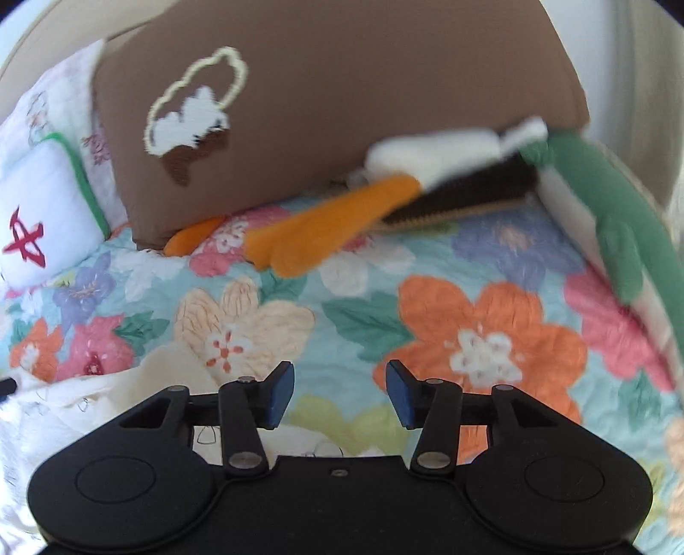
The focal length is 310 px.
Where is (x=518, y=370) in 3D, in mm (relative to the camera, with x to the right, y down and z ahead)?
(136, 56, 208)

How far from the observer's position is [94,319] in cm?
31.7

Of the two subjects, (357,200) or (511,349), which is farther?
(357,200)

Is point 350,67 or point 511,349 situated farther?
point 350,67

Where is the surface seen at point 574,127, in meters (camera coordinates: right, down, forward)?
(0.287, -0.205, 0.265)

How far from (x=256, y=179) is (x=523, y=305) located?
0.301 metres

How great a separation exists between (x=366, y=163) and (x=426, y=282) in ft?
0.457

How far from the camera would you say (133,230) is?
0.391m

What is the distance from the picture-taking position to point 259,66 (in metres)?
0.250

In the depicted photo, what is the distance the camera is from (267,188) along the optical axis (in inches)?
13.62

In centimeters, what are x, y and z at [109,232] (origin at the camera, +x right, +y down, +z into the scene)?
(-39.7, -11.2, 44.2)

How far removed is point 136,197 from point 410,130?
13.84 inches

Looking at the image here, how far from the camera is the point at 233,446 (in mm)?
61

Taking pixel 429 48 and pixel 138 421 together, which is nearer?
pixel 138 421

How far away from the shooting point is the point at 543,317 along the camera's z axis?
23.0 centimetres

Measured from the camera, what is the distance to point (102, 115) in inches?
12.34

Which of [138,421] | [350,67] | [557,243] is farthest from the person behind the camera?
[557,243]

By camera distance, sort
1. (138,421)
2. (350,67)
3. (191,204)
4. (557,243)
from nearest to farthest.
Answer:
(138,421)
(350,67)
(557,243)
(191,204)

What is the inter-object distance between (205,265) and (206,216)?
0.239ft

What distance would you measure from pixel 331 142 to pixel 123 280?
0.318 metres

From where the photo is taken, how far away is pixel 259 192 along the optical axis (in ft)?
1.147

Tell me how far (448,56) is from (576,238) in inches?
8.90

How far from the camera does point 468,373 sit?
217mm
